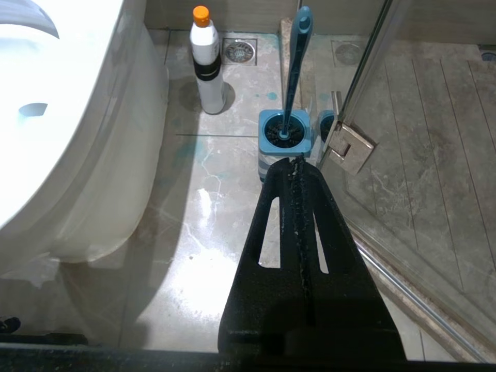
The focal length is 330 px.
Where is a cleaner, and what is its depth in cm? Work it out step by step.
Pixel: (204, 40)
Opposite edges: (193, 61), (221, 57)
Apparent span = sqrt((221 - 193)^2 + (61 - 57)^2) = 28 px
Real span: about 5.8 cm
Depth = focal length * real span / apparent span = 330 * 5.8 / 28 = 68.4 cm
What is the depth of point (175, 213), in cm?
72.8
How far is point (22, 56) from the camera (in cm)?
51.7
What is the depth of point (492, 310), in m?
0.645
